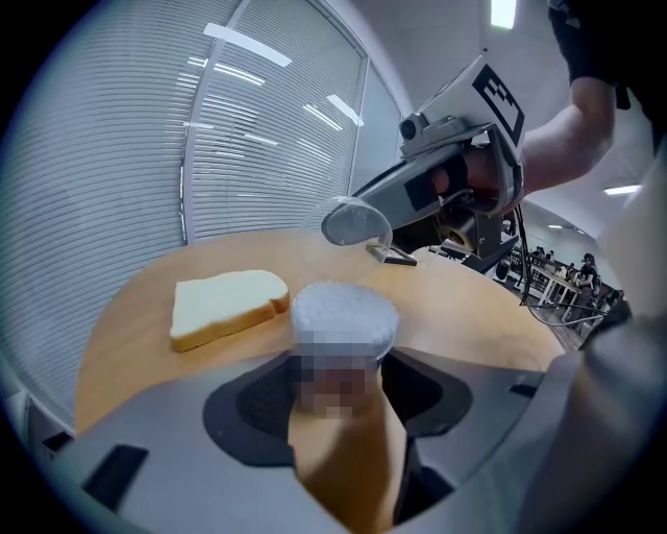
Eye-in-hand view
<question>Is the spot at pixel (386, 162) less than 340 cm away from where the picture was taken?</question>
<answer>Yep.</answer>
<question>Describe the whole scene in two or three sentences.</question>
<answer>A slice of bread lies on a light wooden table, near a round whitish object held at the gripper in the foreground. A person's arm reaches in from the right, holding another gripper device with a black-and-white marker and a clear, cup-like object at its tip. Window blinds cover the left side, and a room with ceiling lights stretches away on the right.</answer>
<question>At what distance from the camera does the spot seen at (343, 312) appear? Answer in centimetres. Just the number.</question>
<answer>7.3</answer>
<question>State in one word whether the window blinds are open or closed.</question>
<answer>Closed</answer>
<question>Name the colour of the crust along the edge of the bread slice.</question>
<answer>Golden brown</answer>
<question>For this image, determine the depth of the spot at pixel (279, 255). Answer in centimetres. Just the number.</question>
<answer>36.5</answer>
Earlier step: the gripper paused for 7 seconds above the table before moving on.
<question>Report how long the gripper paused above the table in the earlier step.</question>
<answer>7 seconds</answer>
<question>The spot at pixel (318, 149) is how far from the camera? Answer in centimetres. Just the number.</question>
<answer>82.8</answer>
